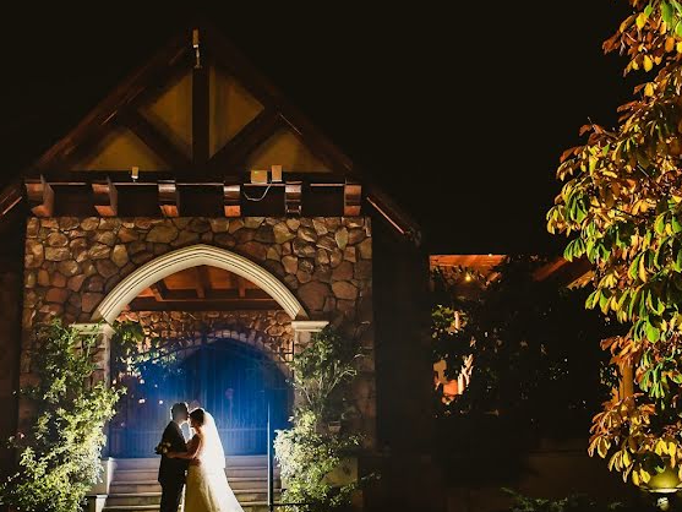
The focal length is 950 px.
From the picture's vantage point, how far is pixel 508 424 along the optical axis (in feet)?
43.9

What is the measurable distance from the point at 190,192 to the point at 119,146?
104cm

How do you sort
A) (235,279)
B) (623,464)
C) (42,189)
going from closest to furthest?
(623,464) < (42,189) < (235,279)

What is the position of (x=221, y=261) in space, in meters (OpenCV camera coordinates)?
(-1.54, 0.07, 12.37)

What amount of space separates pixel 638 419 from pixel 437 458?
7899mm

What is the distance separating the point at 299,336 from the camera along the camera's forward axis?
1209 centimetres

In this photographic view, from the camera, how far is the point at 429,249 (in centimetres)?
1434

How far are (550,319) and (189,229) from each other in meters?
5.55

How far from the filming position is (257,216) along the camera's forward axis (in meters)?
12.4

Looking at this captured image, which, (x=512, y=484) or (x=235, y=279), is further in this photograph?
(x=235, y=279)

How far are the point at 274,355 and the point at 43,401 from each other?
5646 millimetres

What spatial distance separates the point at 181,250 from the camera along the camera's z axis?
39.9 feet

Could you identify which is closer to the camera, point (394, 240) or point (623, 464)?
point (623, 464)

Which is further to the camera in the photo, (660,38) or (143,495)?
(143,495)

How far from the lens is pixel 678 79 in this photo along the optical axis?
15.8ft

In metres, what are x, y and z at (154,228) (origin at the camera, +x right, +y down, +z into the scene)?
(-2.36, -0.35, 12.28)

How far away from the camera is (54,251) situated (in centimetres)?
1218

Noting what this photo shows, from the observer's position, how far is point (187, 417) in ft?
39.2

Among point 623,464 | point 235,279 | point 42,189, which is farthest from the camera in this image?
point 235,279

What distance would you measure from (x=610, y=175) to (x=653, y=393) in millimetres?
1192

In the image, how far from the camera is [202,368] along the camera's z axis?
16.8m

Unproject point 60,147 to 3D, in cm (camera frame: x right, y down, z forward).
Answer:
(-338, -131, 1173)

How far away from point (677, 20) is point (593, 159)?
814mm
